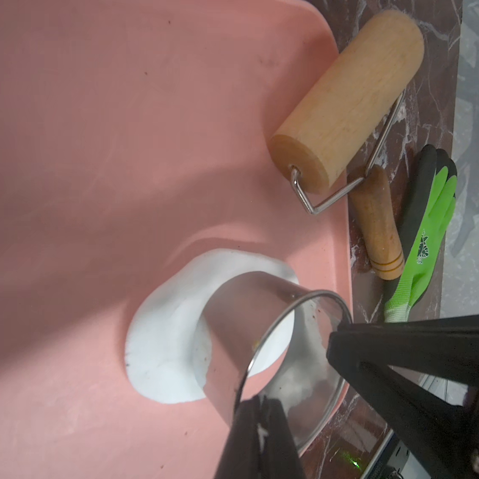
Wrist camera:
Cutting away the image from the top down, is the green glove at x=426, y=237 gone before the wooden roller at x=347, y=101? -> no
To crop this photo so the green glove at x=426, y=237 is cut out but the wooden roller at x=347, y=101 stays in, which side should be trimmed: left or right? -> right
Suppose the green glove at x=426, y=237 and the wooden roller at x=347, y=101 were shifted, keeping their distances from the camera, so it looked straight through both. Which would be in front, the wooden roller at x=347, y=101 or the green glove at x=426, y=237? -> the wooden roller
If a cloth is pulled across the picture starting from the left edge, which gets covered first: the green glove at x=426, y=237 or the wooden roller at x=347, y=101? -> the wooden roller
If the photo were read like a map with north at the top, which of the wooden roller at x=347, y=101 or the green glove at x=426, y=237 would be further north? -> the wooden roller
